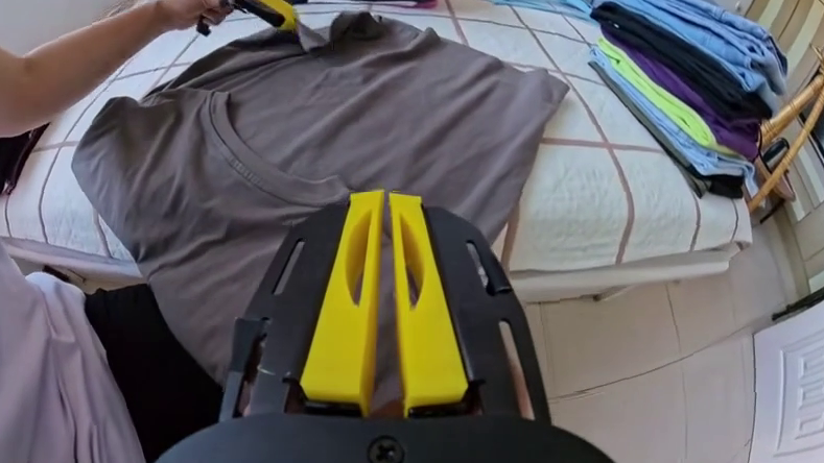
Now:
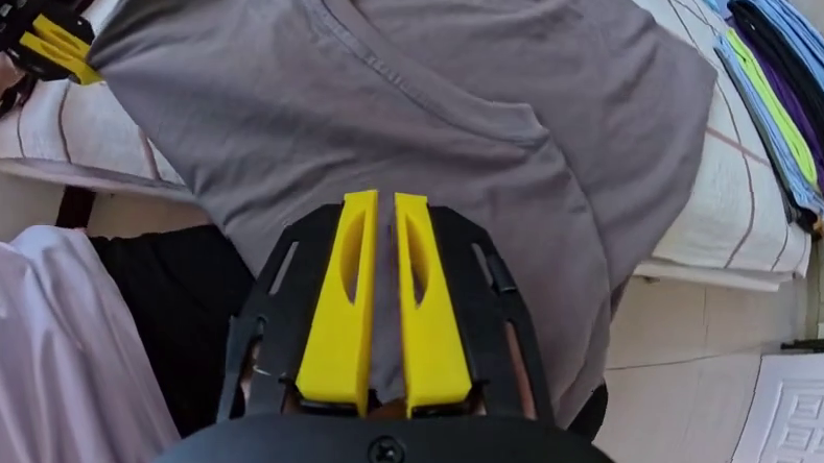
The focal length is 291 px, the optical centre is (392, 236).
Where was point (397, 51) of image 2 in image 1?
[246, 154]
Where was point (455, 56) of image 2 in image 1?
[284, 150]
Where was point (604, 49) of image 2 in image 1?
[424, 107]
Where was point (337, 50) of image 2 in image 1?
[217, 158]
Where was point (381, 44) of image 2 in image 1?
[237, 151]
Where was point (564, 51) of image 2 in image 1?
[379, 121]
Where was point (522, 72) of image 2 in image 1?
[335, 148]
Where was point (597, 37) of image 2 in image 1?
[420, 98]
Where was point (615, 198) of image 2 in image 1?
hidden
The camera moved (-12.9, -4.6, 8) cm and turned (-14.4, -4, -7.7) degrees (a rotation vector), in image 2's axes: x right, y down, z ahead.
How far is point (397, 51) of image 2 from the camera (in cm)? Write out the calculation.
Match in image 1: (246, 154)
Lens distortion: too large to triangulate
Estimated depth ≈ 19.2 cm
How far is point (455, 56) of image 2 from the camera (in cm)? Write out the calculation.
Match in image 1: (284, 150)
Lens distortion: too large to triangulate
Estimated depth ≈ 19.5 cm
